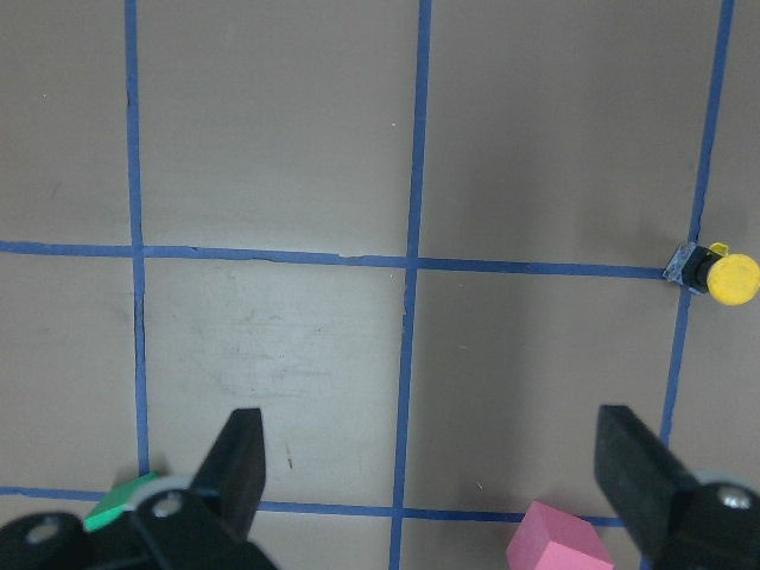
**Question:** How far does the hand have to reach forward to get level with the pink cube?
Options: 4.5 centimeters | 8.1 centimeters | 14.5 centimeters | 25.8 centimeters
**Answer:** 25.8 centimeters

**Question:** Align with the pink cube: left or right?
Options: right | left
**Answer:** right

